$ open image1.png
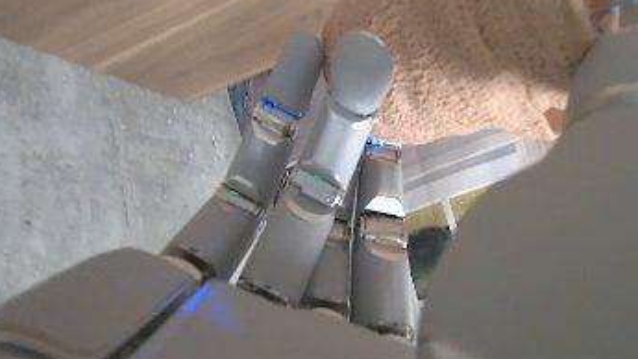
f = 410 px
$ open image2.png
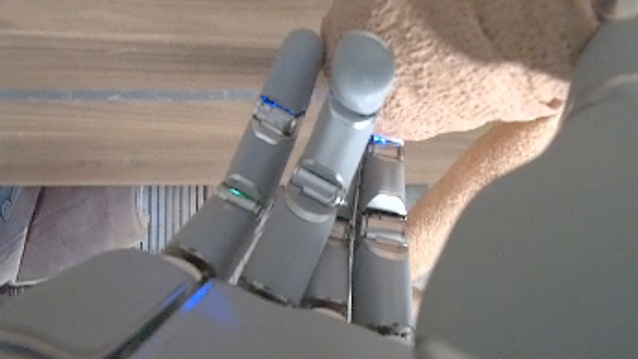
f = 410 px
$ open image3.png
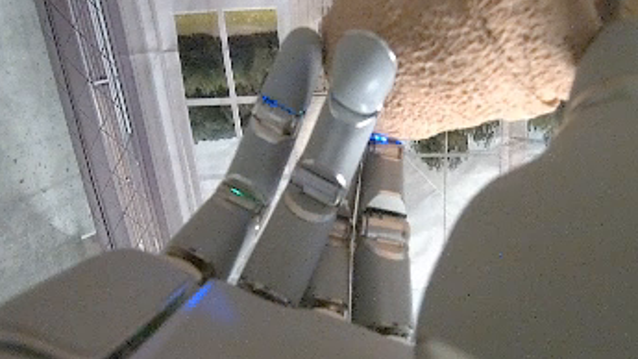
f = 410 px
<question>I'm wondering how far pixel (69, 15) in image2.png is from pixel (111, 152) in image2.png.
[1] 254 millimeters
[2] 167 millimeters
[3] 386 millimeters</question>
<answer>[1]</answer>
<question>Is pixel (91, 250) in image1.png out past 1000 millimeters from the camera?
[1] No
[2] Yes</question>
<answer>[1]</answer>
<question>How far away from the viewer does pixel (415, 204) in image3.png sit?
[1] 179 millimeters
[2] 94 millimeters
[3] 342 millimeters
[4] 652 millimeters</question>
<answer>[4]</answer>
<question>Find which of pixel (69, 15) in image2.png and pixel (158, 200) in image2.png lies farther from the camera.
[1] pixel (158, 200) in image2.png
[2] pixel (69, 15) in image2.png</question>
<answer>[1]</answer>
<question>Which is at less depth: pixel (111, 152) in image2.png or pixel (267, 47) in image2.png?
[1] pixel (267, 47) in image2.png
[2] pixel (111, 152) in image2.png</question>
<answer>[1]</answer>
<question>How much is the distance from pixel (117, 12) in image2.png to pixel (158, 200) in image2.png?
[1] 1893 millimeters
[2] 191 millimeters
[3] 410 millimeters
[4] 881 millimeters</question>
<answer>[3]</answer>
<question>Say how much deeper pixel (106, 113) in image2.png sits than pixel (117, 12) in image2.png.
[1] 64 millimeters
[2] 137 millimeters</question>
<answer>[2]</answer>
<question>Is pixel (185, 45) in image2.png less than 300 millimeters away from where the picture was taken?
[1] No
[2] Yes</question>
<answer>[1]</answer>
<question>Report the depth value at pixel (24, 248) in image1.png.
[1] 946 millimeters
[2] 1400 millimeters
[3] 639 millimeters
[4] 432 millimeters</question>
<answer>[4]</answer>
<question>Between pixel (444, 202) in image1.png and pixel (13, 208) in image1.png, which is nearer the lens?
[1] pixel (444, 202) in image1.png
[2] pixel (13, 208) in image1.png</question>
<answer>[2]</answer>
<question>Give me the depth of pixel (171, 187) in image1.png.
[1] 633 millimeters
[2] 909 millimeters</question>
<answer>[1]</answer>
